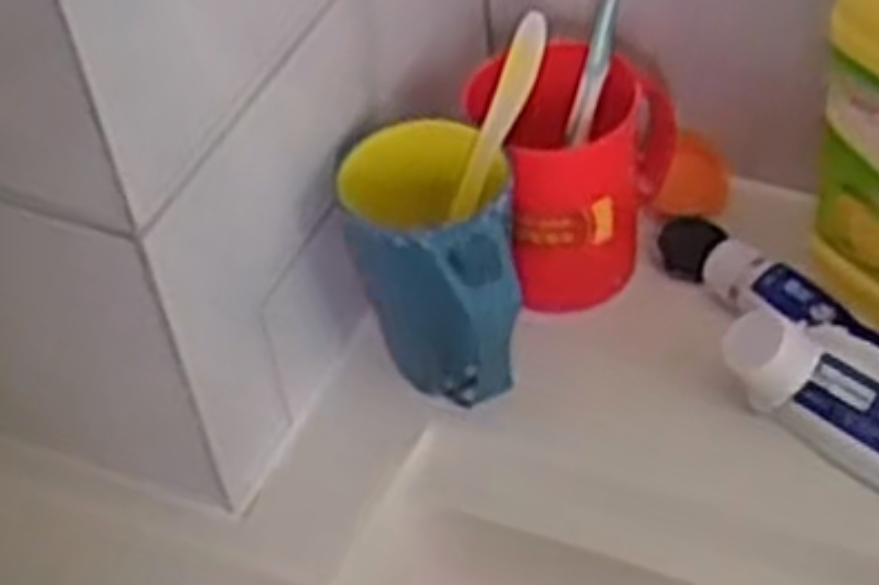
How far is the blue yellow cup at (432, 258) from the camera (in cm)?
70.2
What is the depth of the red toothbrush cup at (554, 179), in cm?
74.2
